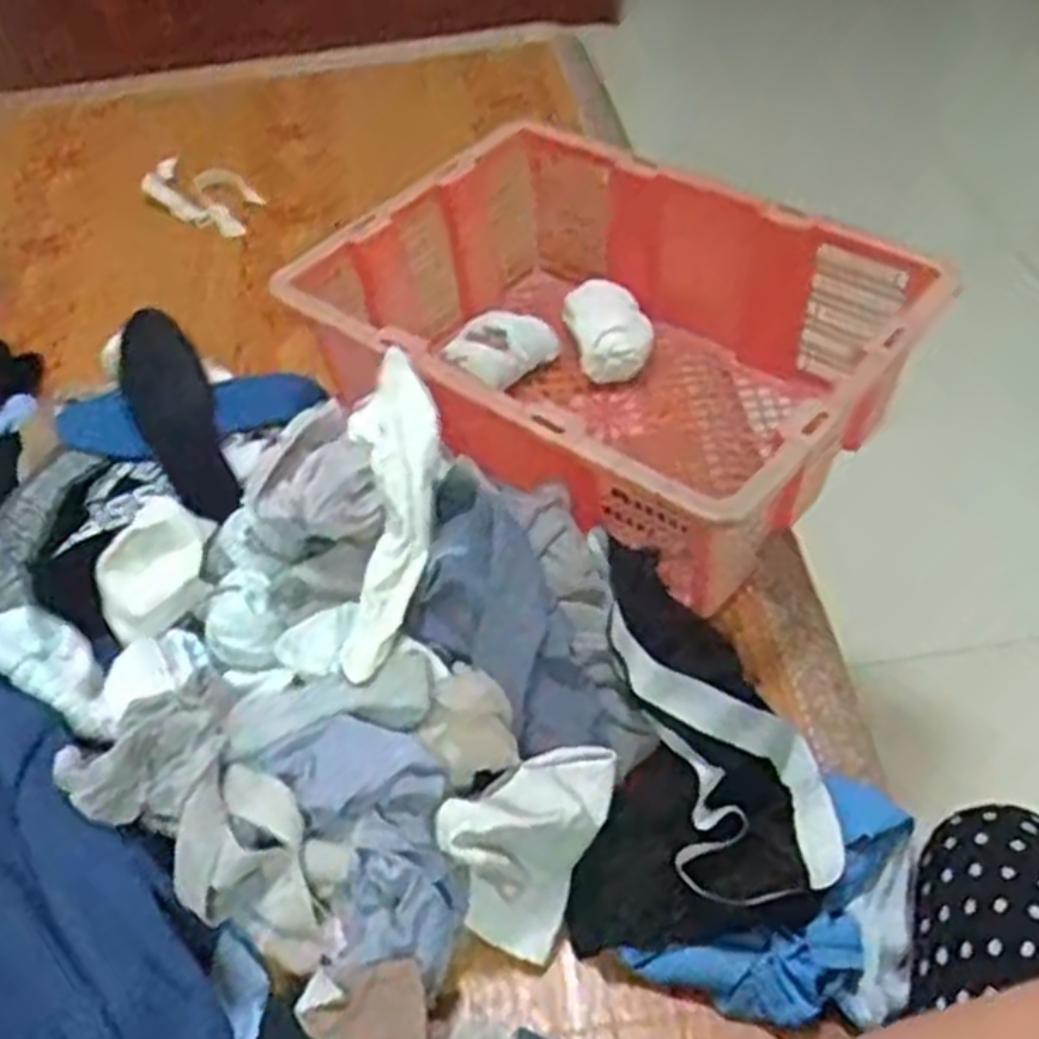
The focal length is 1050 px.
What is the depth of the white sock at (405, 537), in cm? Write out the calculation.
Edges: (393, 345), (384, 661)
Physical size ≈ 22.2 cm
Apparent size = √((393 - 384)² + (661 - 345)²) = 316 px
Depth = focal length · physical size / apparent size = 1050 · 22.2 / 316 = 73.8 cm
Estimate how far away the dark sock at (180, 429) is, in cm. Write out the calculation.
Edges: (134, 312), (224, 521)
Physical size ≈ 19.7 cm
Apparent size = √((224 - 134)² + (521 - 312)²) = 228 px
Depth = focal length · physical size / apparent size = 1050 · 19.7 / 228 = 90.7 cm
